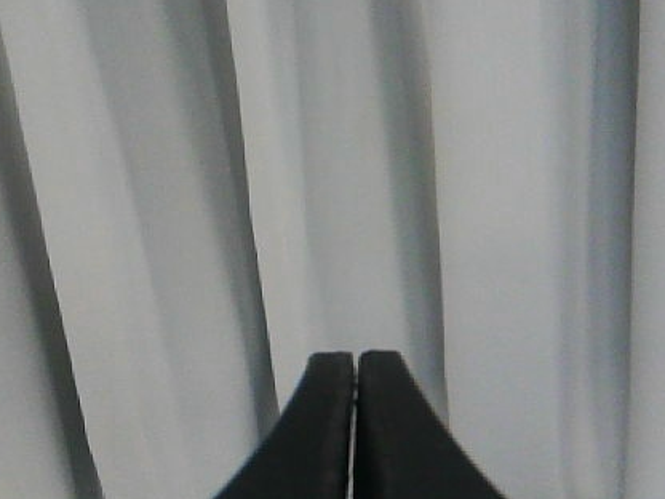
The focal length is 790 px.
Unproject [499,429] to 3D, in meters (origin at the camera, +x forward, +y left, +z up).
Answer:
(0.536, -0.113, -0.121)

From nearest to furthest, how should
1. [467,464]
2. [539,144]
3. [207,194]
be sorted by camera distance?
[467,464] < [539,144] < [207,194]

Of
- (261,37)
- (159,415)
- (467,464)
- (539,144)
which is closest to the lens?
(467,464)

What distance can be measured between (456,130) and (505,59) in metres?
0.048

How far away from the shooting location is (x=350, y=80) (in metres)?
0.449

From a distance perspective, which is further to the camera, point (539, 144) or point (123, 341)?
point (123, 341)

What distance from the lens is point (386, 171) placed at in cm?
47.7

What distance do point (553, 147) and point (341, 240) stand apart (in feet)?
0.451

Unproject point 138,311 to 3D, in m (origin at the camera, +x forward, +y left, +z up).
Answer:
(0.490, 0.119, -0.038)

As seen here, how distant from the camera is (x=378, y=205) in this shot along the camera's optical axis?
0.482 meters

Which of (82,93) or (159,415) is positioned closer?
(82,93)

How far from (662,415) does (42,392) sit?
0.414 metres

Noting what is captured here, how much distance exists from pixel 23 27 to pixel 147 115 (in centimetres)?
7.8

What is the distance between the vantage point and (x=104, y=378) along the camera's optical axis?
51.7 centimetres

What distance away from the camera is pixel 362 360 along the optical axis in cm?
11.1

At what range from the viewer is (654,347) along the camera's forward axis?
0.507 m

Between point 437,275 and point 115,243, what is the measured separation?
20.4 cm

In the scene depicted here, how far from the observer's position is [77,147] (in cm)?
44.6

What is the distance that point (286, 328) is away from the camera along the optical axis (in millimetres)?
498

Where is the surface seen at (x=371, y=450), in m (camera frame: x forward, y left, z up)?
(0.089, -0.004, -0.022)

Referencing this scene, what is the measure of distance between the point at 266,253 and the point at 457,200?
0.120 metres

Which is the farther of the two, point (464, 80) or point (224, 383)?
point (224, 383)

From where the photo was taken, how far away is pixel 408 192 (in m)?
0.487
